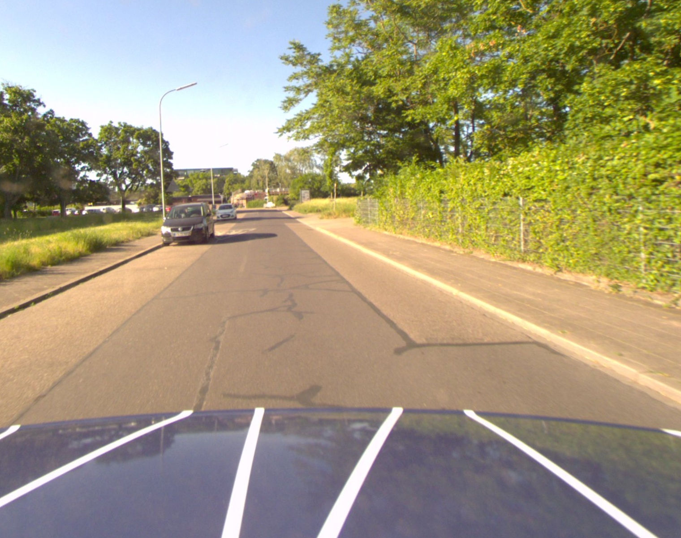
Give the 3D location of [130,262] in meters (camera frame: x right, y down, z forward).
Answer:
(-6.30, -0.12, 11.34)

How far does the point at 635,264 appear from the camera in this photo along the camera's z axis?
6.57m

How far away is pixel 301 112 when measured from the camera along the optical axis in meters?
19.6

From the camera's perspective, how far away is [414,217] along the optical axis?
14246mm

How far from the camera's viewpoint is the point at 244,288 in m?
7.75

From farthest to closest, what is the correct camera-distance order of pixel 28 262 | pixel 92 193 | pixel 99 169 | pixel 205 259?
1. pixel 92 193
2. pixel 99 169
3. pixel 205 259
4. pixel 28 262

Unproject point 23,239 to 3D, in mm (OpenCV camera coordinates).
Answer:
(-14423, -1160, 16170)

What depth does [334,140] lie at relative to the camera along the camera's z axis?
980 inches

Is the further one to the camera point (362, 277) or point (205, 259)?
point (205, 259)

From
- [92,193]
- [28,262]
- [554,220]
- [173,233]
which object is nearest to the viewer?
[554,220]

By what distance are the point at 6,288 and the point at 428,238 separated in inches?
444

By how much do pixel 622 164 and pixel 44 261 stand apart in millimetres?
12264

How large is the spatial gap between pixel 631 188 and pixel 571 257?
5.32 feet

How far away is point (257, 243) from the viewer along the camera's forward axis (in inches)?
618

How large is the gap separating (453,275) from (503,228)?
5.26 feet

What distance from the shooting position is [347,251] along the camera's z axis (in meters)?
13.1

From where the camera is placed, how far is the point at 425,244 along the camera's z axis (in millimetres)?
13170

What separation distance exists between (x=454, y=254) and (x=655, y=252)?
17.4ft

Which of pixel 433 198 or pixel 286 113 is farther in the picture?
pixel 286 113

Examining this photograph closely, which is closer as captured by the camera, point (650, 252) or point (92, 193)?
point (650, 252)

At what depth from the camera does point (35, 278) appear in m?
8.64

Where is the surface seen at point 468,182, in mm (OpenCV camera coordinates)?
(3034, -2179, 10717)

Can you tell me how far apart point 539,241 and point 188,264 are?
816 centimetres
